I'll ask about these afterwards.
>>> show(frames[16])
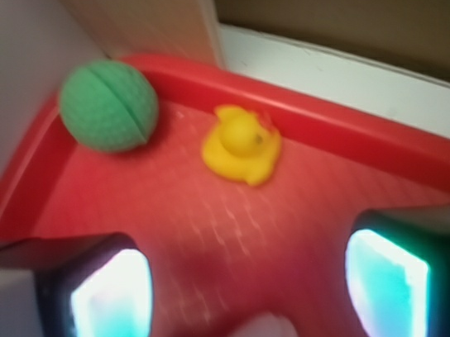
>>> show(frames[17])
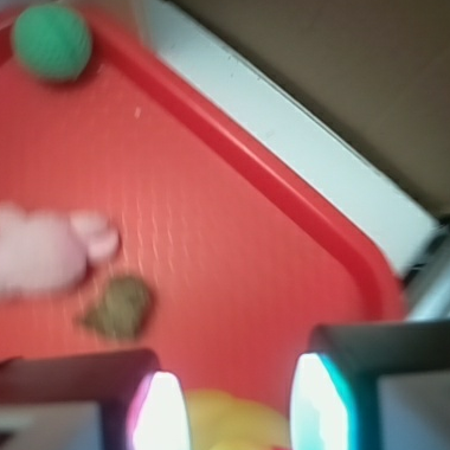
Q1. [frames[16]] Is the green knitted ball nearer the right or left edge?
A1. left

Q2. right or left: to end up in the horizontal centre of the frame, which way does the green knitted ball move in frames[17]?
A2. right

